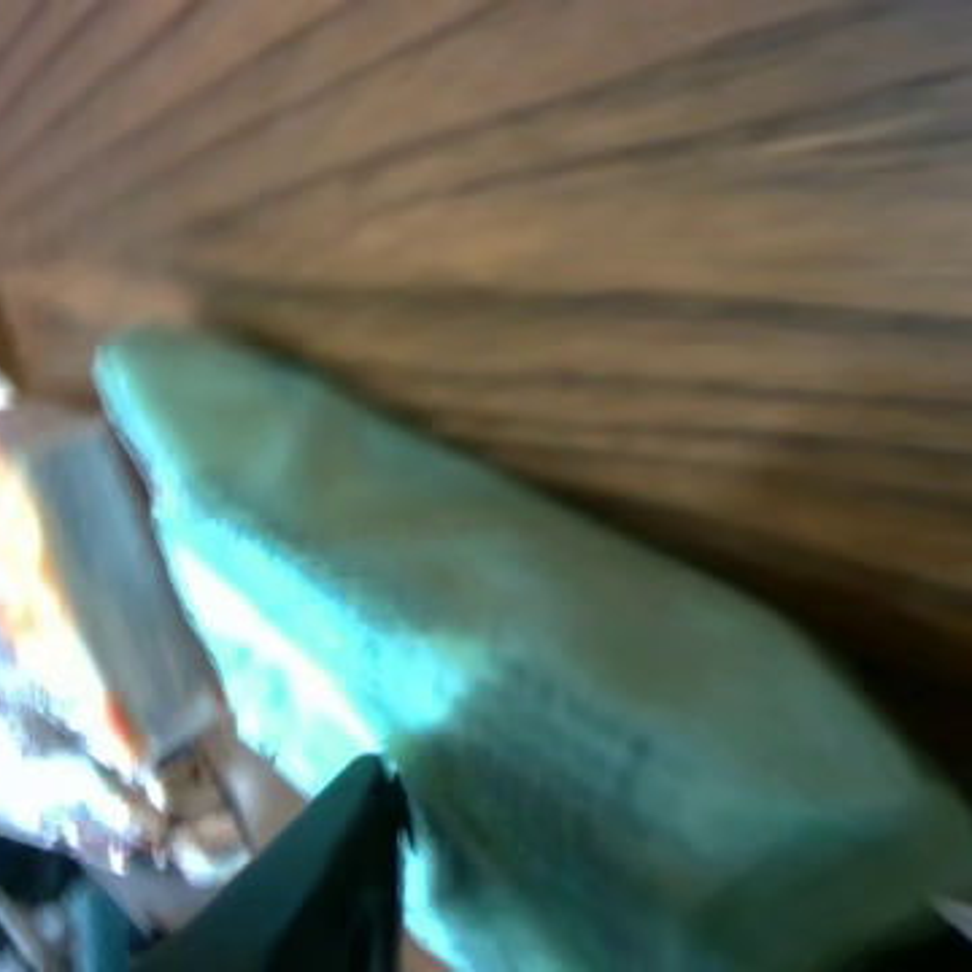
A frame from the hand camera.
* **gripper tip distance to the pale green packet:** 25 mm
